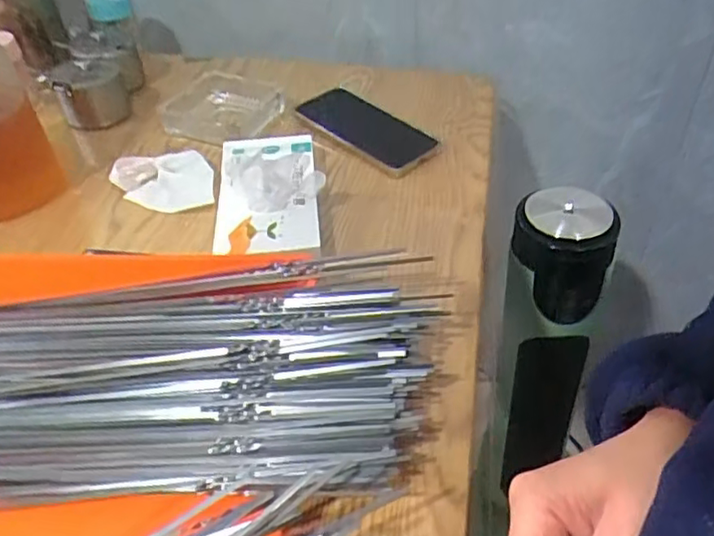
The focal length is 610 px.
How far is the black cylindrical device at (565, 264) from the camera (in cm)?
74.3
